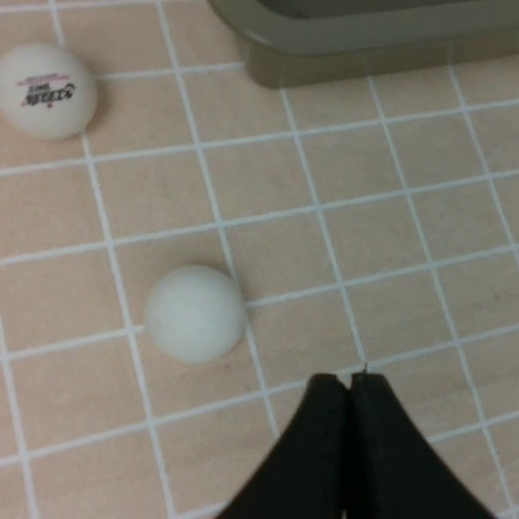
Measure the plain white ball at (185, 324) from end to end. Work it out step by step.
Physical size ≈ 3.8 cm
Edges: (160, 350), (231, 280)
Size in the image = √((231 − 160)² + (350 − 280)²) = 100 px
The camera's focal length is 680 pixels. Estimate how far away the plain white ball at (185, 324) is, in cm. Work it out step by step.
Depth = focal length × physical size / size in the image = 680 × 3.8 / 100 = 25.8 cm
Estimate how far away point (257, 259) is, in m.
0.31
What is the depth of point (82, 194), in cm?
29.6
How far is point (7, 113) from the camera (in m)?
0.27
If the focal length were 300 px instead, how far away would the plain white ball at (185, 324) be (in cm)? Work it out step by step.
Depth = focal length × physical size / size in the image = 300 × 3.8 / 100 = 11.4 cm
